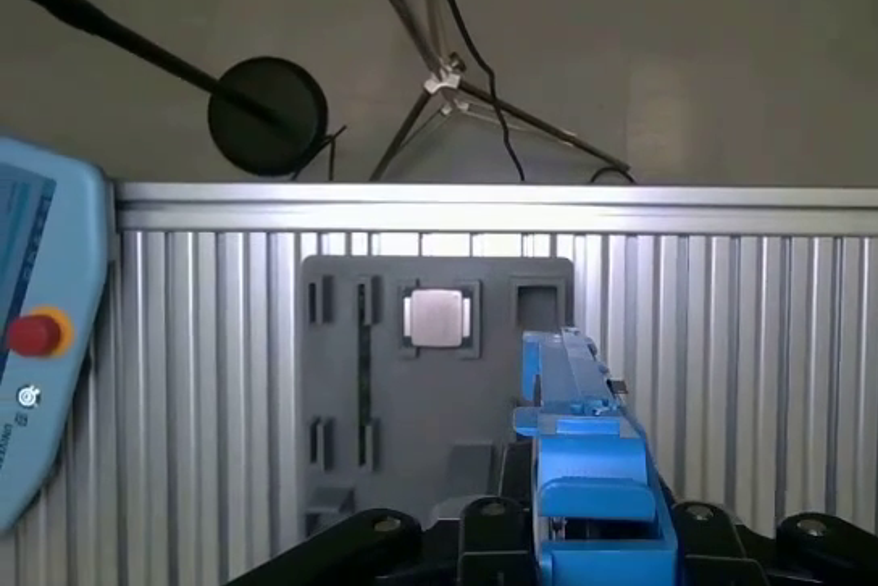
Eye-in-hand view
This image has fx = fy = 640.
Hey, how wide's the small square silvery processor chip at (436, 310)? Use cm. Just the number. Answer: 4.4
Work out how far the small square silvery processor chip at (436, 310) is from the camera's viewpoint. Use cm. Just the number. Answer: 47.0
